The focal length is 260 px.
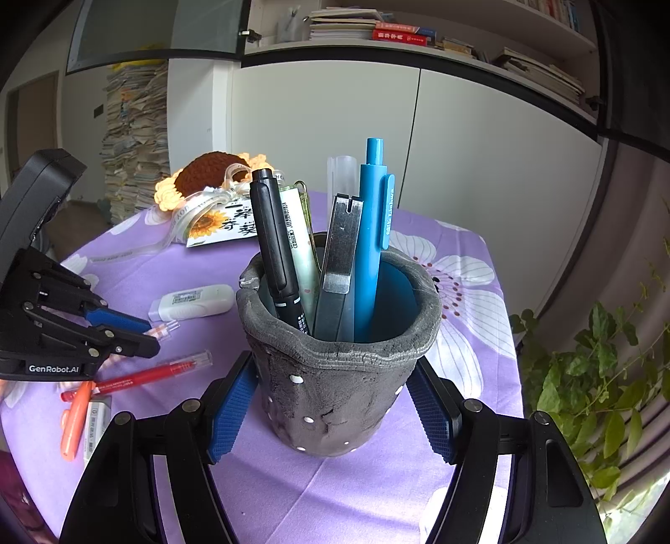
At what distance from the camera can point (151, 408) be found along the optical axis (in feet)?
0.409

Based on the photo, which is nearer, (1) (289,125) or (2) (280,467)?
(2) (280,467)

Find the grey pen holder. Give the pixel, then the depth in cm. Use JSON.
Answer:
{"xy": [335, 402], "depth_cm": 7.8}

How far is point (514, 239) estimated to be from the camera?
1.811ft

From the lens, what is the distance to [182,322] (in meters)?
0.188

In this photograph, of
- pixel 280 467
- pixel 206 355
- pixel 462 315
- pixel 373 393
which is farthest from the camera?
pixel 462 315

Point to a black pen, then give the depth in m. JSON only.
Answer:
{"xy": [274, 247], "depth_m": 0.084}

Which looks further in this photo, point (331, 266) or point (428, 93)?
point (428, 93)

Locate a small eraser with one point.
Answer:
[94,423]

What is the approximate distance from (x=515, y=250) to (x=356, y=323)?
2.212 feet

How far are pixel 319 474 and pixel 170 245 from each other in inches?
11.91

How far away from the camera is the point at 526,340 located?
43.0 cm

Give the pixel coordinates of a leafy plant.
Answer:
(607, 377)

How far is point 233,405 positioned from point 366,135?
0.628m

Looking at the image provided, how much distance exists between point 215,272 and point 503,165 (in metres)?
0.630

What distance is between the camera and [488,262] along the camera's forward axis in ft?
1.030

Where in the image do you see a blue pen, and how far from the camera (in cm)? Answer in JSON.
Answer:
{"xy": [371, 234], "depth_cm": 9.2}

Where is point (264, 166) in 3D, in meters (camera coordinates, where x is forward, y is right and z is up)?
(0.383, -0.111, 0.197)

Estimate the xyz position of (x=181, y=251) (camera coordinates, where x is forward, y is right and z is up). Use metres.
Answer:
(0.272, -0.182, 0.042)

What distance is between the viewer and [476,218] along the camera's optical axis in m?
0.566

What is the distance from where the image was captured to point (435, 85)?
0.417m

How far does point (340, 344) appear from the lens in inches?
2.69
